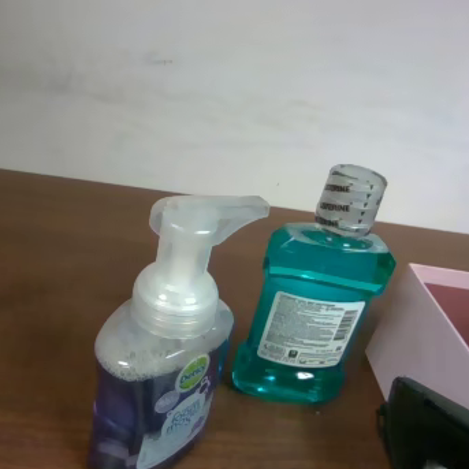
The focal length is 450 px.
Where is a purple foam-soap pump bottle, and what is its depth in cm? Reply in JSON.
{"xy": [162, 369], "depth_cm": 20.5}
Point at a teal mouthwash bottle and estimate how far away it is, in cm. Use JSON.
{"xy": [316, 308], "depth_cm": 27.3}
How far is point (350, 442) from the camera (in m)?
0.302
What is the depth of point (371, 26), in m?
0.509
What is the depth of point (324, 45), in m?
0.521
